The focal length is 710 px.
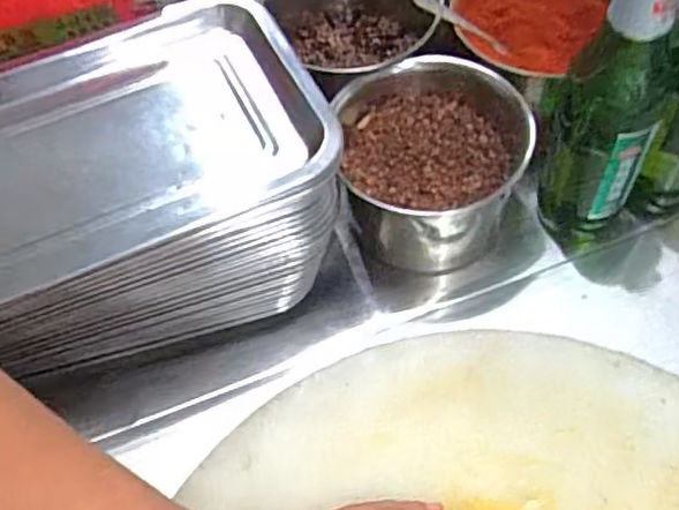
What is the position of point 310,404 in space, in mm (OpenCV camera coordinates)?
(-19, 100, 477)

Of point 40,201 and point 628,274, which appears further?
point 628,274

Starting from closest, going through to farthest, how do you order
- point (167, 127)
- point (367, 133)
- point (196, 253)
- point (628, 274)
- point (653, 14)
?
point (653, 14) → point (196, 253) → point (167, 127) → point (367, 133) → point (628, 274)

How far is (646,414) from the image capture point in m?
0.451

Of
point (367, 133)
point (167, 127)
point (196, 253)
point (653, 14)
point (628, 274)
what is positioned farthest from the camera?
point (628, 274)

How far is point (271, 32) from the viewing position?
0.547 metres

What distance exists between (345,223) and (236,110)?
0.426 ft

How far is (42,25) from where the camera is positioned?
564 mm

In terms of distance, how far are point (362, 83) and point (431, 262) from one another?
0.502 feet

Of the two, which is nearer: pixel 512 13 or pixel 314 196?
pixel 314 196

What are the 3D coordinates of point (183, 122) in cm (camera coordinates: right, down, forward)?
(-11.5, -9.7, 52.2)

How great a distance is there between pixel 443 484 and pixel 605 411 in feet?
0.377

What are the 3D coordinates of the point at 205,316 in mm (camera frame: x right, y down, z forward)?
(-100, 46, 529)

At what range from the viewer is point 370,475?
45.5 centimetres

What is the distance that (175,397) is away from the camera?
1.865 ft

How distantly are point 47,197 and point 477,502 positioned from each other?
0.354m

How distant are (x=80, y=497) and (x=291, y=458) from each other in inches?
6.01

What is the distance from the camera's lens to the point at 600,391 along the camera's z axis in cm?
46.3

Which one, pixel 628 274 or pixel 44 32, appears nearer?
pixel 44 32

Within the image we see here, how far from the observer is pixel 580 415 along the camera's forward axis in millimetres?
458

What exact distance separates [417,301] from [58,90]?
323 mm

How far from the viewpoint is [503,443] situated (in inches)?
18.06

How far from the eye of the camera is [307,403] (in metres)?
0.478
